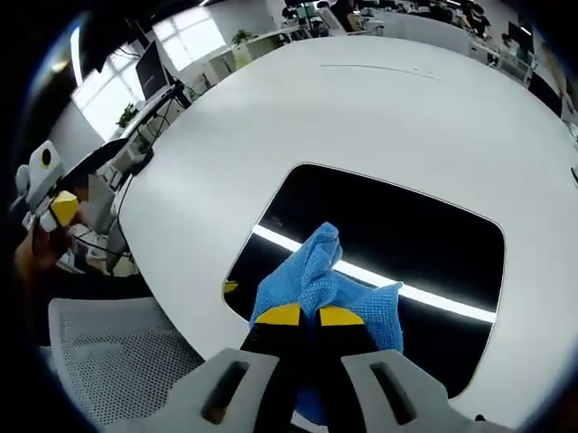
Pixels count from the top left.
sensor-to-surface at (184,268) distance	182 millimetres.
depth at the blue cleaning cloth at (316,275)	104 millimetres.
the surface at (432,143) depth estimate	171 millimetres.
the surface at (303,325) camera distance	84 millimetres.
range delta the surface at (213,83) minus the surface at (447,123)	3059 millimetres.
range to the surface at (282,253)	155 millimetres.
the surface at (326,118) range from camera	236 millimetres.
